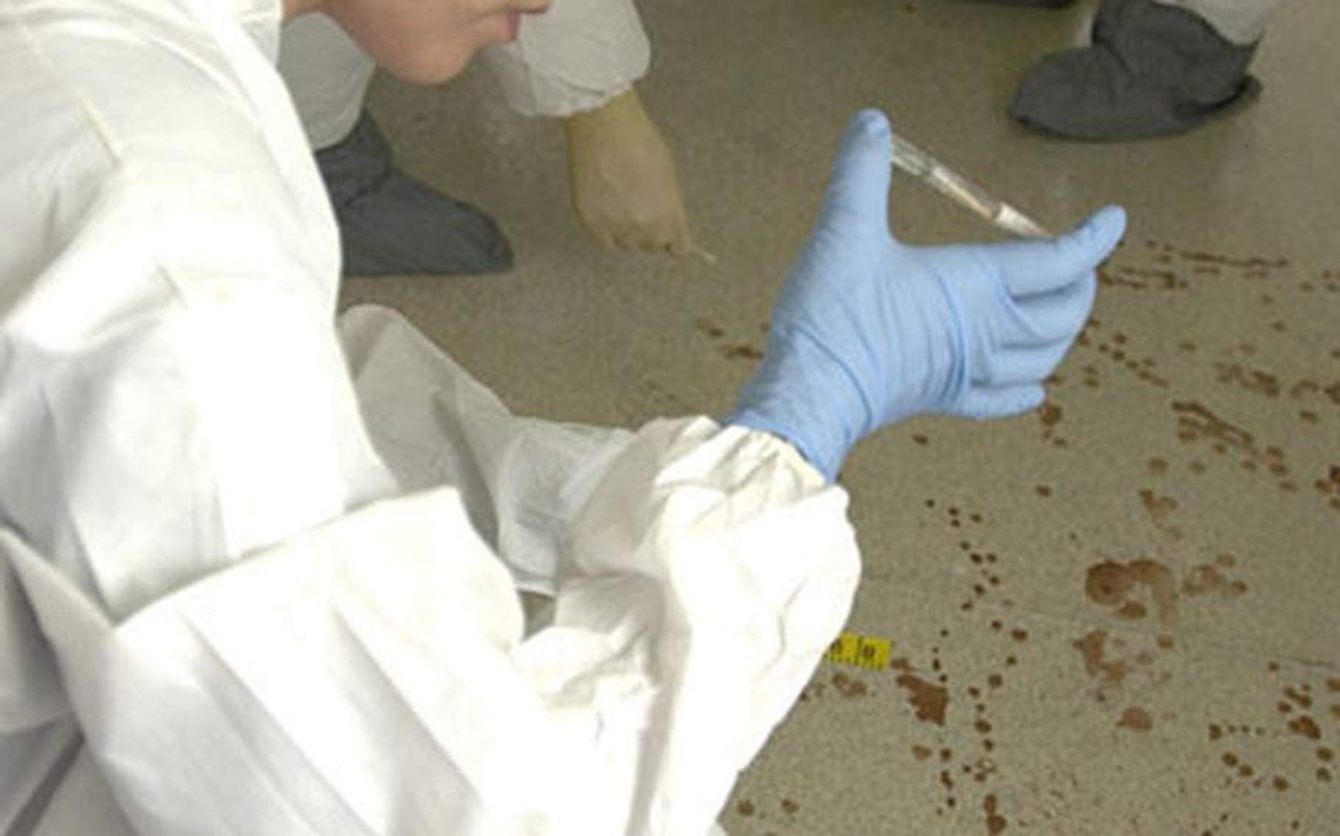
[request] width of the glass test tube at [963, 190]? Round it.
[reply] 1 cm
[request] How long is the glass test tube at [963, 190]?
[1] 5 cm
[2] 8 cm
[reply] [2] 8 cm
[request] Give the 3D distance separating the blue nitrile glove at [912, 317] and the glass test tube at [963, 190].
[1] 4 cm
[2] 7 cm
[3] 17 cm
[4] 10 cm
[reply] [4] 10 cm
[request] Depth estimate for the glass test tube at [963, 190], please.
[1] 66 cm
[2] 105 cm
[3] 262 cm
[4] 166 cm
[reply] [2] 105 cm
